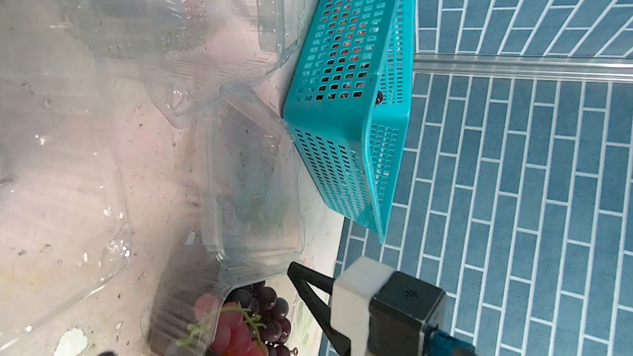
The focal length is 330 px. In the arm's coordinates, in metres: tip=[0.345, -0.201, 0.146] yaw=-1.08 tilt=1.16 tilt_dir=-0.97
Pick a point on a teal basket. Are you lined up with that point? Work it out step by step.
Teal basket: pixel (351, 85)
Where the gripper would land, going straight down: (7, 243)
Offset right in the image ≈ 0.260 m
Offset up in the image ≈ 0.032 m
Image right, in the arm's axes = (cos(yaw), sin(yaw)) = (cos(-1.08), sin(-1.08)) = (0.471, -0.882)
Image up, in the arm's axes = (-sin(yaw), cos(yaw)) = (0.882, 0.471)
Move = offset right × image right + offset up × image up = 0.260 × (0.471, -0.882) + 0.032 × (0.882, 0.471) = (0.151, -0.214) m
Target = tip + move = (0.345, -0.201) + (0.151, -0.214) = (0.496, -0.415) m
Length of the move = √(0.151² + (-0.214)²) = 0.262 m
Lined up (within 0.02 m)? 0.262 ≥ 0.02, so no
